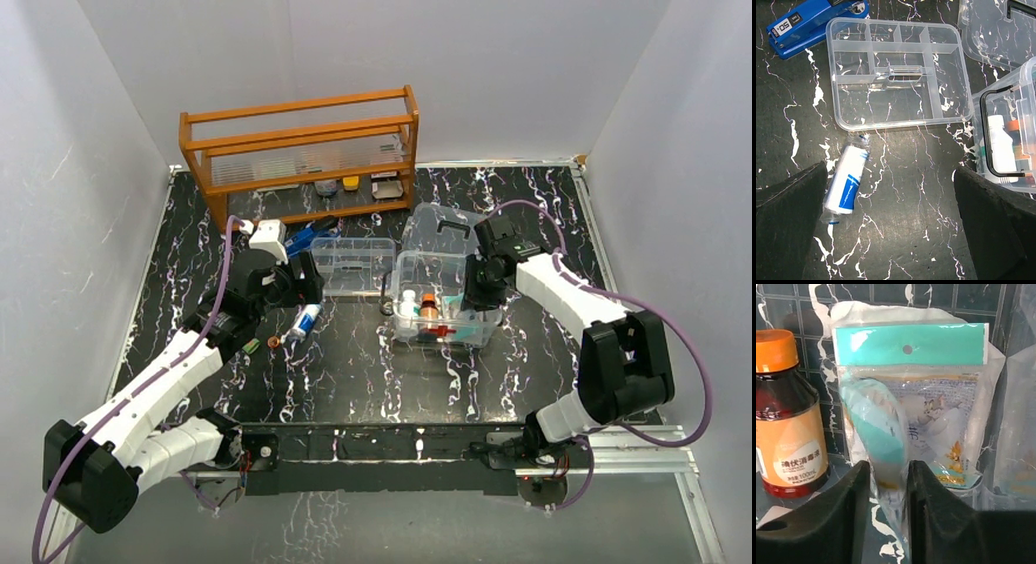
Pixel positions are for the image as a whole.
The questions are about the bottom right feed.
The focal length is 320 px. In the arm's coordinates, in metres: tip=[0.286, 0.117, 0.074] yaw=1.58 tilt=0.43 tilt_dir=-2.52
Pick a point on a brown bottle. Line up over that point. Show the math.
Brown bottle: at (779, 419)
Spot straight below the gripper: (888, 465)
Offset right in the image ≈ -0.067 m
Offset up in the image ≈ 0.005 m
Image right, in the arm's axes = (cos(yaw), sin(yaw)) = (cos(1.58), sin(1.58)) = (-0.009, 1.000)
Image up, in the arm's axes = (-sin(yaw), cos(yaw)) = (-1.000, -0.009)
Move = offset right × image right + offset up × image up = -0.067 × (-0.009, 1.000) + 0.005 × (-1.000, -0.009) = (-0.004, -0.067) m
Target = tip + move = (0.286, 0.117) + (-0.004, -0.067) = (0.282, 0.050) m
Distance to move = √((-0.004)² + (-0.067)²) = 0.067 m
Lined up before the move (within 0.02 m)? 0.067 ≥ 0.02, so no
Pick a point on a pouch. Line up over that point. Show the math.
Pouch: at (909, 346)
Spot straight below the gripper: (888, 465)
Offset right in the image ≈ 0.000 m
Offset up in the image ≈ 0.045 m
Image right, in the arm's axes = (cos(yaw), sin(yaw)) = (cos(1.58), sin(1.58)) = (-0.009, 1.000)
Image up, in the arm's axes = (-sin(yaw), cos(yaw)) = (-1.000, -0.009)
Move = offset right × image right + offset up × image up = 0.000 × (-0.009, 1.000) + 0.045 × (-1.000, -0.009) = (-0.045, 0.000) m
Target = tip + move = (0.286, 0.117) + (-0.045, 0.000) = (0.241, 0.117) m
Distance to move = √((-0.045)² + 0.000²) = 0.045 m
Lined up before the move (within 0.02 m)? 0.045 ≥ 0.02, so no
